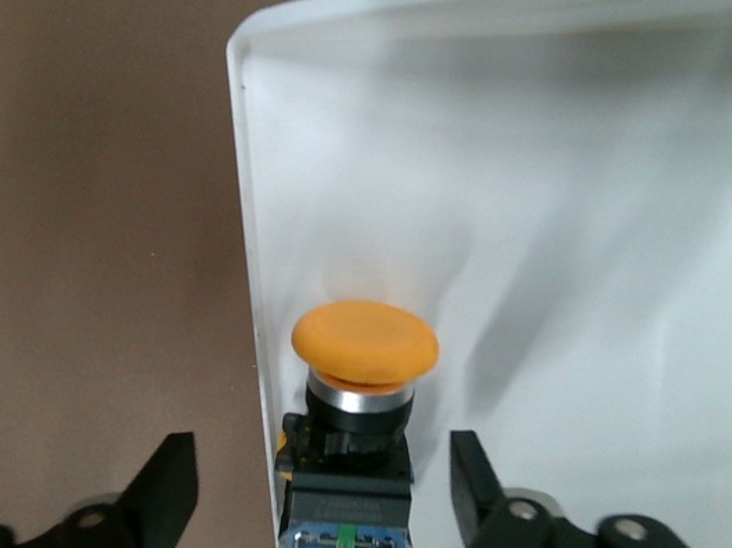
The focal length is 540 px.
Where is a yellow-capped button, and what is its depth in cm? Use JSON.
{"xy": [361, 342], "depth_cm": 13.8}
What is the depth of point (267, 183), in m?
0.149
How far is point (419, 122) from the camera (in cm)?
14.4
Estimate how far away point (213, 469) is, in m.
0.423
